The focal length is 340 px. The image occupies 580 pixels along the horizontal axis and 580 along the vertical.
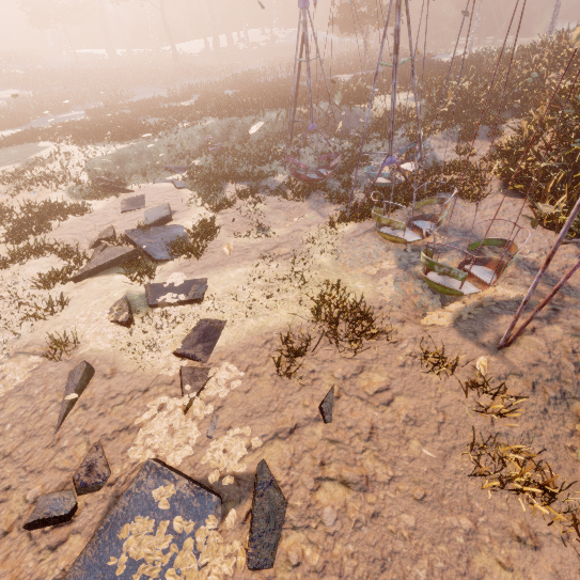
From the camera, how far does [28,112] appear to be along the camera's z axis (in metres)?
31.3

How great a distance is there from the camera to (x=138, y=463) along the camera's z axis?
543 cm

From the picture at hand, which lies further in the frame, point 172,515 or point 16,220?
point 16,220

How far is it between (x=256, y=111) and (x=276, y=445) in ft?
73.5

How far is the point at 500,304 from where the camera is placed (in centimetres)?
767

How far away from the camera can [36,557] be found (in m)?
4.61

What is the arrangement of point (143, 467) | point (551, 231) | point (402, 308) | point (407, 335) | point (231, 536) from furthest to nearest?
point (551, 231)
point (402, 308)
point (407, 335)
point (143, 467)
point (231, 536)

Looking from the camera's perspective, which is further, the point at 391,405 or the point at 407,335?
the point at 407,335

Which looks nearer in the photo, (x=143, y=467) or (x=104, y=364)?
(x=143, y=467)

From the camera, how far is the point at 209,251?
10336mm

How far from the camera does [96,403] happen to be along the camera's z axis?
21.0 ft

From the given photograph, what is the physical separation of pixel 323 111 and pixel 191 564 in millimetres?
21903

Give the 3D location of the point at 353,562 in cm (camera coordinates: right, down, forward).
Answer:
(74, 319, 416)

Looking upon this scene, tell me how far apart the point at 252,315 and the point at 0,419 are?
493 centimetres

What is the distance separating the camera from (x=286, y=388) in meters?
6.17

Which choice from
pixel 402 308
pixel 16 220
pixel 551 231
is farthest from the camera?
pixel 16 220

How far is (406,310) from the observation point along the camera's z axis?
781 centimetres

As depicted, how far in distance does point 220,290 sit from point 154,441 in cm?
395

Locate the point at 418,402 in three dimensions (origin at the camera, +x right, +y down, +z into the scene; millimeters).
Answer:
(2104, 1823, 5654)

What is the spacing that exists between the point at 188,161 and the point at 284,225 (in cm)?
969

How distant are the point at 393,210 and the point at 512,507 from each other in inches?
328

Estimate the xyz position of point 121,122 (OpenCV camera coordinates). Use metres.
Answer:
(-12.13, -12.11, 24.27)

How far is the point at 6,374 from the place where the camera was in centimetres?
723
